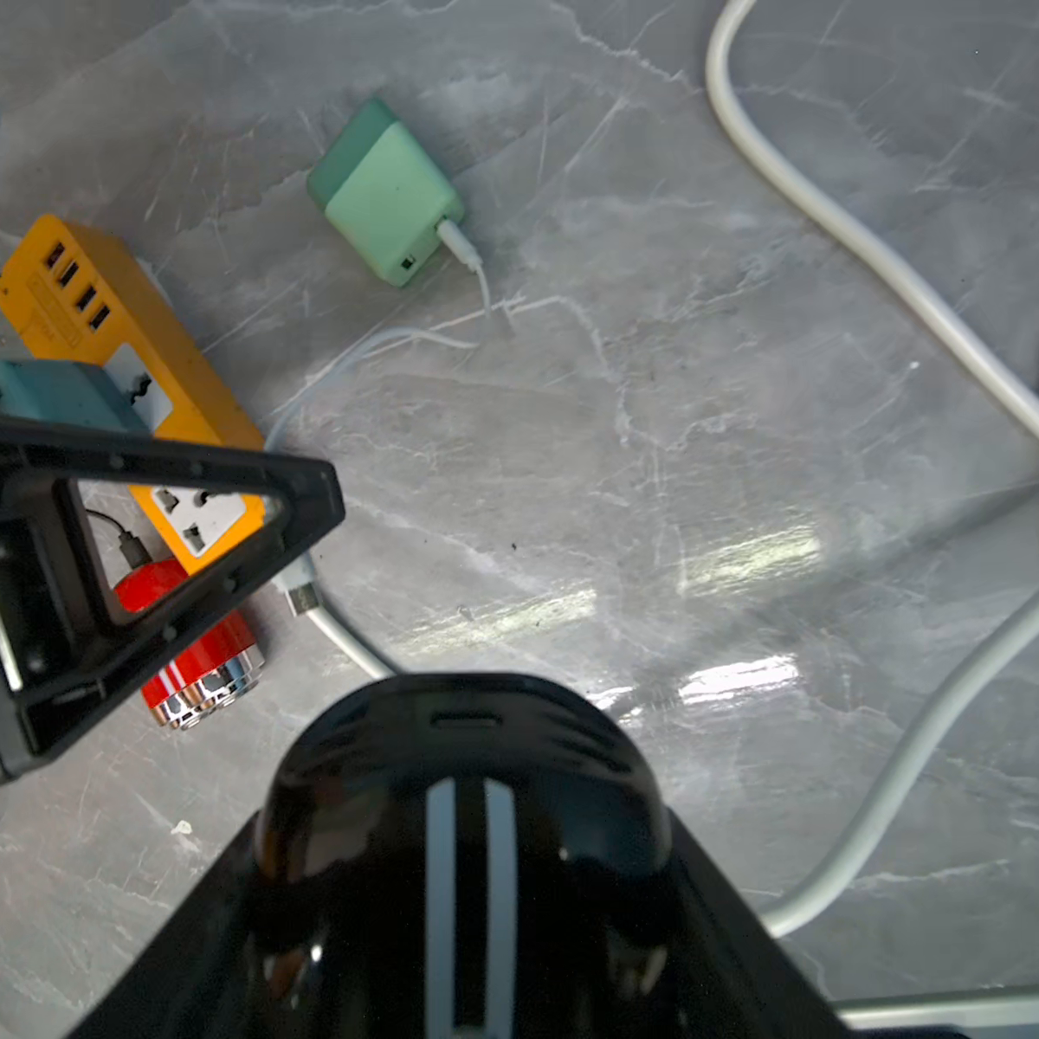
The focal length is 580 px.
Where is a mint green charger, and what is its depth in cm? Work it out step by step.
Position in the image: (385, 196)
Edge pixels: (341, 232), (428, 156)
Apparent span = sqrt((428 - 341)**2 + (232 - 156)**2) = 116 px
True span ~ 4.0 cm
Distance from the camera = focal length * true span / apparent span = 580 * 4.0 / 116 = 20.0 cm
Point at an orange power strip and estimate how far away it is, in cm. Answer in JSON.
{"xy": [85, 308], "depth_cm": 24.4}
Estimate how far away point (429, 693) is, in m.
0.080
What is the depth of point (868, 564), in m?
0.215
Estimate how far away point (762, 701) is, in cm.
23.1
